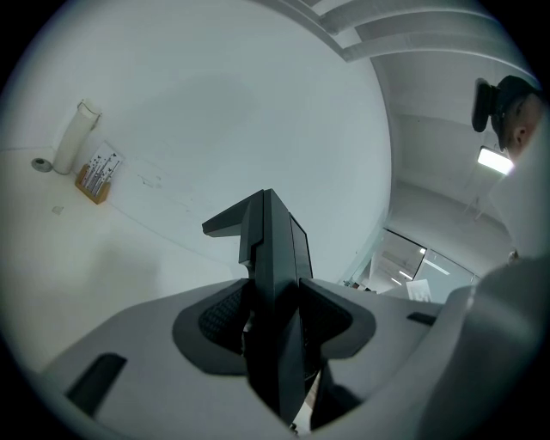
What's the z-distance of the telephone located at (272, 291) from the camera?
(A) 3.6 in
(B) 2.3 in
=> (A)
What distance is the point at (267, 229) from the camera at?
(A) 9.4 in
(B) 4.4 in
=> (B)
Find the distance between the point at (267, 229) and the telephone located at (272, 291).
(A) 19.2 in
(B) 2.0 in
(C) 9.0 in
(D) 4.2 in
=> (B)
